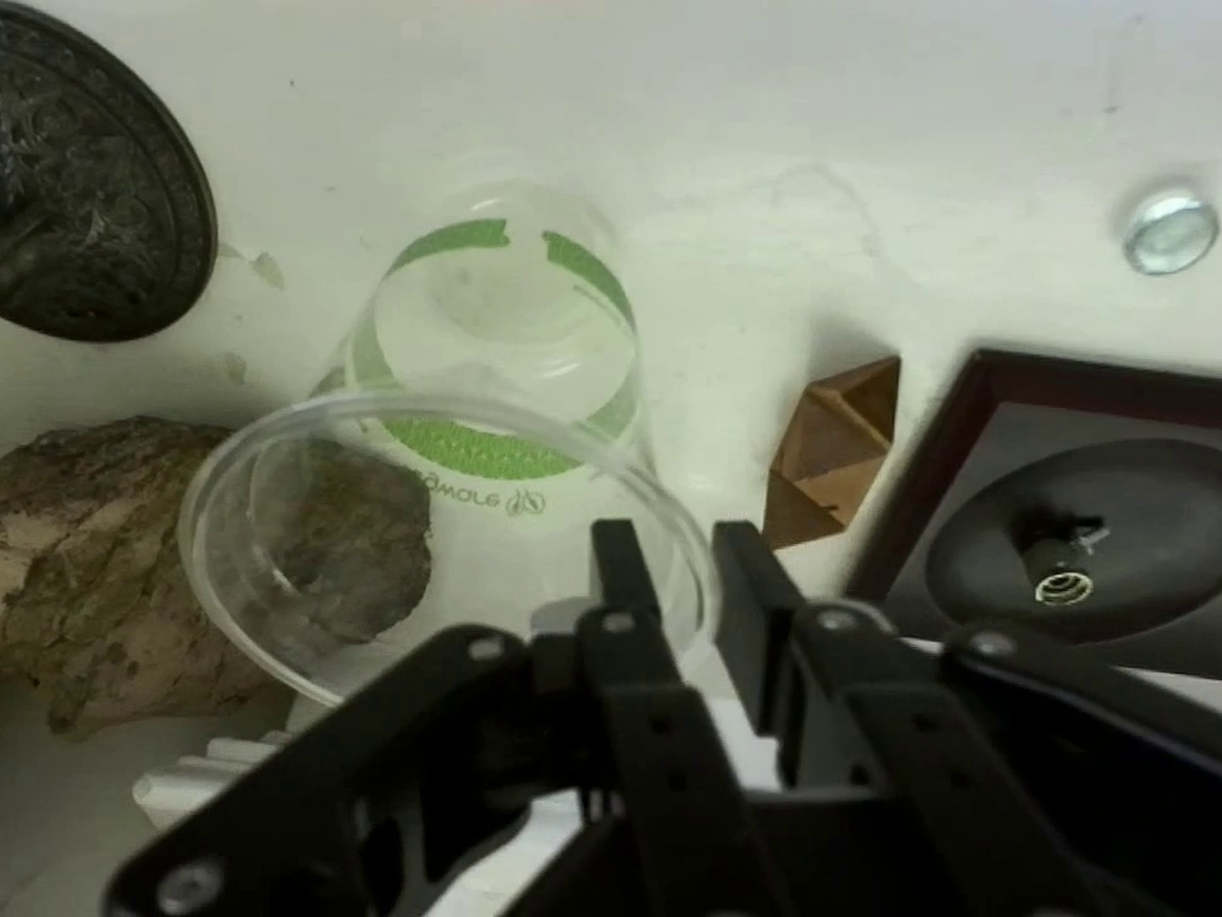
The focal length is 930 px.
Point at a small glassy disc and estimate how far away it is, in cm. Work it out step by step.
Pixel: (1170, 232)
Edges: (1134, 217), (1206, 253)
Size in pixels = sqrt((1206 - 1134)^2 + (253 - 217)^2) = 80 px
Actual size ≈ 1.8 cm
Depth = focal length * actual size / size in pixels = 930 * 1.8 / 80 = 20.9 cm
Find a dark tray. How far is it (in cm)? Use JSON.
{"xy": [1152, 396], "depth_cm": 23.6}
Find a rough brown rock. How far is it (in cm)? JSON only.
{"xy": [96, 559], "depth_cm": 25.1}
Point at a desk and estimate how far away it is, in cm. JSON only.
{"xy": [960, 140], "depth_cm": 20.3}
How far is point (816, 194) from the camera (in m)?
0.215
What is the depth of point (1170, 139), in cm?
19.7
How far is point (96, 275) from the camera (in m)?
0.242
